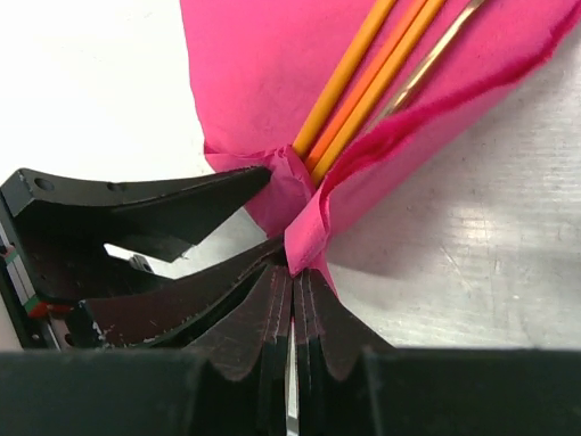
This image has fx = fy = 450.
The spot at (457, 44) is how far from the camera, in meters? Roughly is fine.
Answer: Close to 0.17 meters.
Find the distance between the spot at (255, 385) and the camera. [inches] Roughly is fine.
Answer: 2 inches, roughly.
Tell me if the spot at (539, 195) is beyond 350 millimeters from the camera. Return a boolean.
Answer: false
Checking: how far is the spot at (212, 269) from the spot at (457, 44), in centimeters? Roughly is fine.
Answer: Roughly 13 centimeters in a straight line.
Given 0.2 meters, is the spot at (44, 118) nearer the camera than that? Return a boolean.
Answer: false
